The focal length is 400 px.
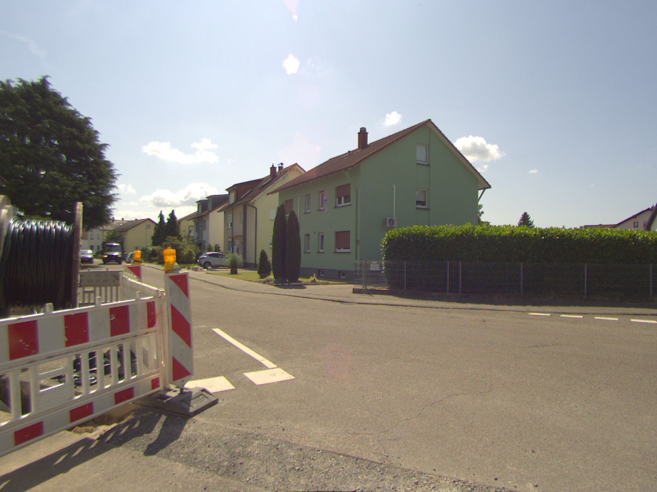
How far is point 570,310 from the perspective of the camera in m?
11.2

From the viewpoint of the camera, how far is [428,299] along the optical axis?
13.0 metres

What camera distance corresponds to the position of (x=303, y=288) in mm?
15762

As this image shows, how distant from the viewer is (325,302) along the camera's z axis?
38.4ft

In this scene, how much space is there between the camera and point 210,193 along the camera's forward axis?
54929 mm

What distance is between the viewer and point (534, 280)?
1418cm

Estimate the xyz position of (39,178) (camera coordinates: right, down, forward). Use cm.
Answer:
(-2707, -607, 3825)

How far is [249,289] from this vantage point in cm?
1611

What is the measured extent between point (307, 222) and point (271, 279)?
9.79m

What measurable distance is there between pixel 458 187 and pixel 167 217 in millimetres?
49702

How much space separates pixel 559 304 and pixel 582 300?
1.30 meters

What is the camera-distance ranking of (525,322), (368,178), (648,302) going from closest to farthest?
(525,322)
(648,302)
(368,178)

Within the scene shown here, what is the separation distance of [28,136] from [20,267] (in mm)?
47031

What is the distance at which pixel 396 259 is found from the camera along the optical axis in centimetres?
1527

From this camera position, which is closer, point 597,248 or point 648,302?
point 648,302

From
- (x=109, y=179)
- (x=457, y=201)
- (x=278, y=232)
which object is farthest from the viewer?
(x=109, y=179)

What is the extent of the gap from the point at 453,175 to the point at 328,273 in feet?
34.7

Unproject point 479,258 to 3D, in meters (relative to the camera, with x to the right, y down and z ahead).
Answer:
(5.35, 0.44, 14.27)

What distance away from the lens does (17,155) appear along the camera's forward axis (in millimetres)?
38564

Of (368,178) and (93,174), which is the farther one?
(93,174)

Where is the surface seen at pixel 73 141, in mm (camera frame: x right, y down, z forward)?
(-26672, -10572, 42743)

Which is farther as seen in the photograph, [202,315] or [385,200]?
[385,200]

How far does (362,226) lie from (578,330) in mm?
16309
